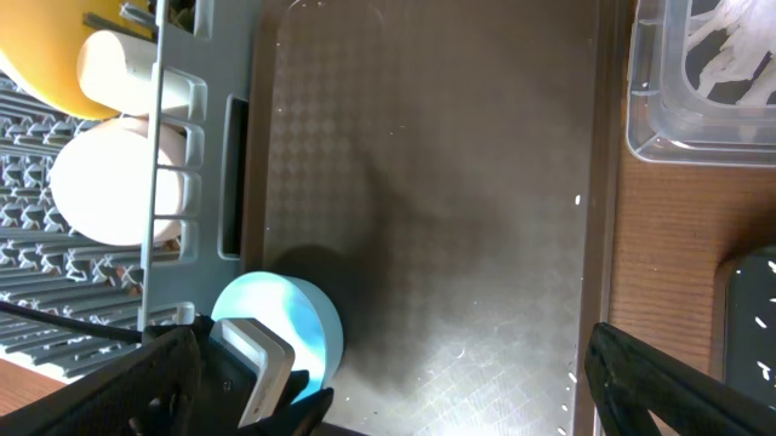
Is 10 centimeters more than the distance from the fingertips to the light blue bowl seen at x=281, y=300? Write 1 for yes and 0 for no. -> 0
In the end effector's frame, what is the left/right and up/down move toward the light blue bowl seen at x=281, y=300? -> 8.4 centimeters to the left; 12.3 centimeters down
